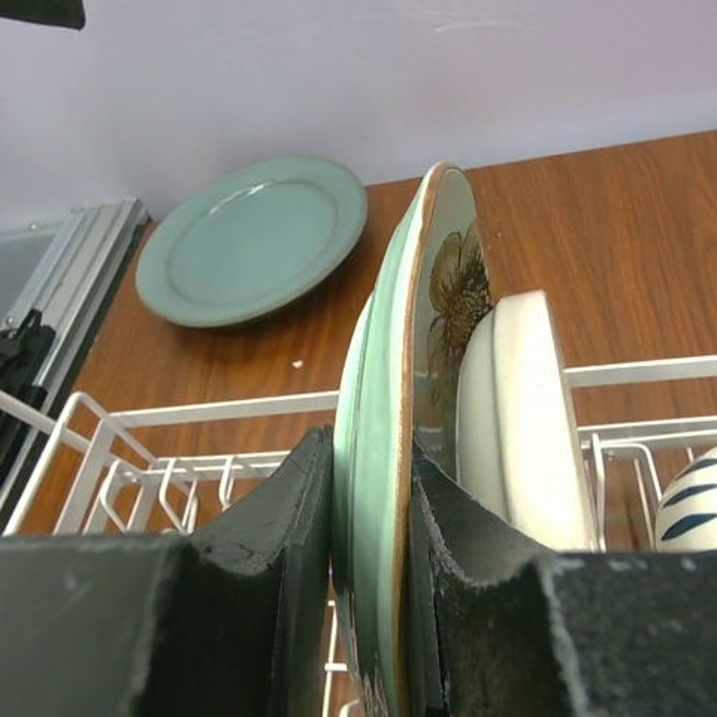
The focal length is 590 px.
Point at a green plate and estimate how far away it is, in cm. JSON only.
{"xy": [262, 235], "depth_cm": 54.1}
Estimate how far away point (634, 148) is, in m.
0.524
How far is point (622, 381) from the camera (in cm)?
27.4
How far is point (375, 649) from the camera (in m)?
0.100
